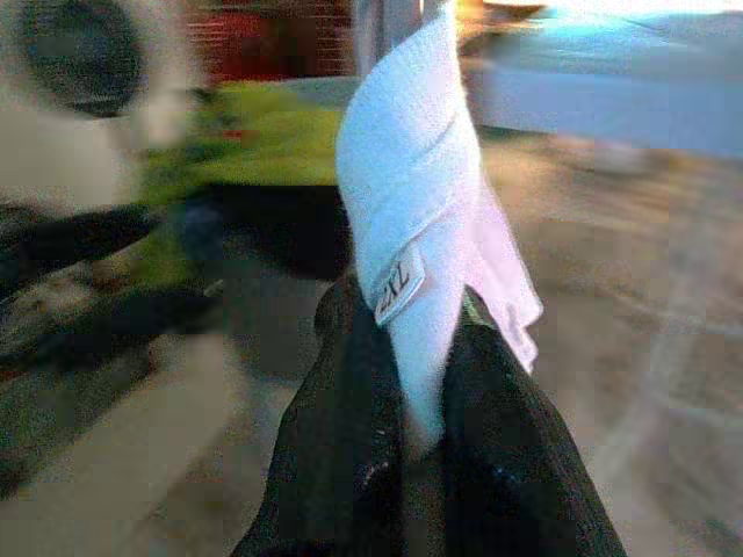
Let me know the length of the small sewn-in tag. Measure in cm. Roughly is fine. 1
